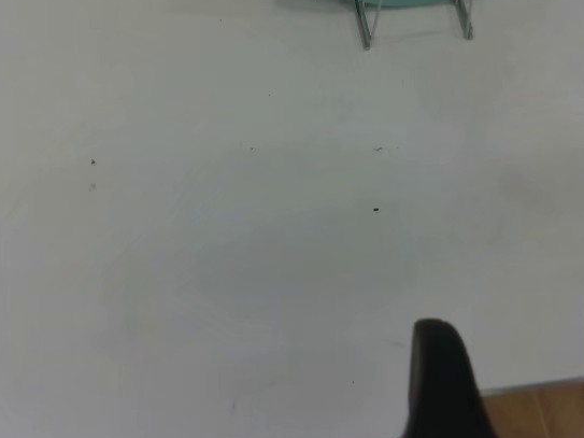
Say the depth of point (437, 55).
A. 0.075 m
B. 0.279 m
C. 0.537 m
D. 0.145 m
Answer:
C
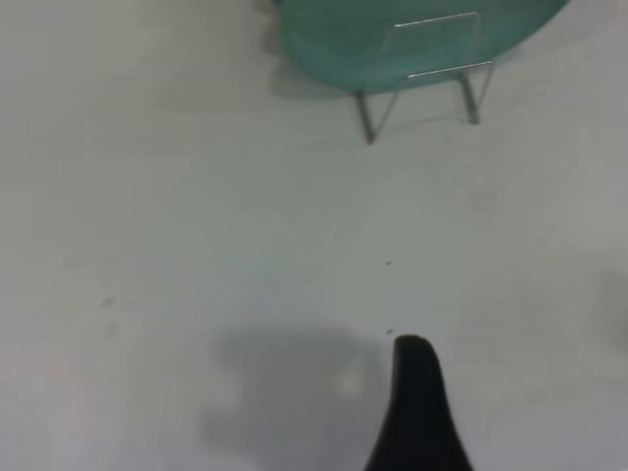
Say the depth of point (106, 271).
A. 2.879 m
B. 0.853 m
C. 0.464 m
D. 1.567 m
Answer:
C
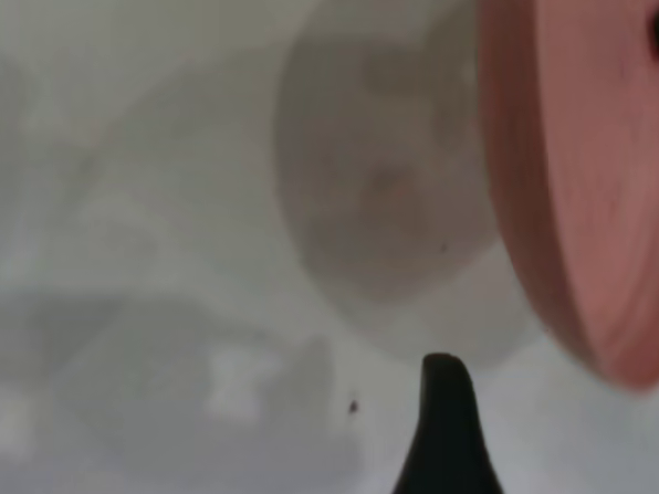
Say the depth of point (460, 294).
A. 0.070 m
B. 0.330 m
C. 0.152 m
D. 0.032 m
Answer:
B
